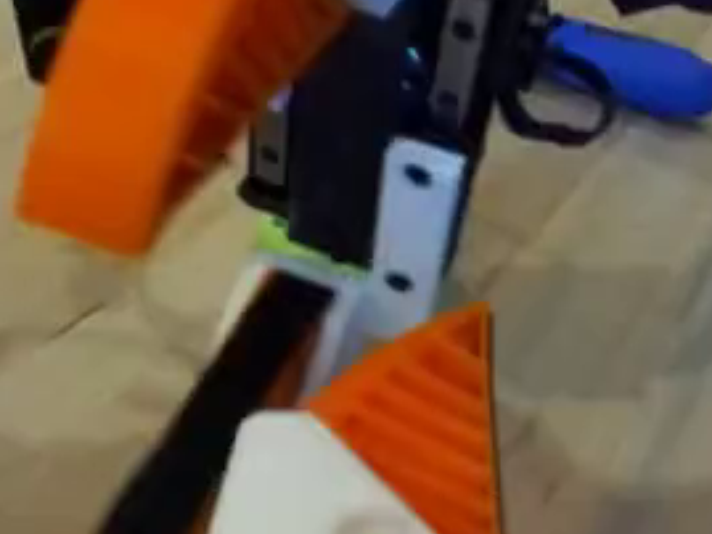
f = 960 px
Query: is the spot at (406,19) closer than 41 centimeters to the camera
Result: yes
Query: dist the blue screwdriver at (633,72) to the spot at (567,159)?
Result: 8.2 centimeters
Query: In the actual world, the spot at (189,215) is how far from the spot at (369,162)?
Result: 27.8 centimeters
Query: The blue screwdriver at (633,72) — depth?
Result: 59.8 centimeters
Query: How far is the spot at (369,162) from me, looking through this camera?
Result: 23.2 centimeters
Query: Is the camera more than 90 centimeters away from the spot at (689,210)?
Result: no
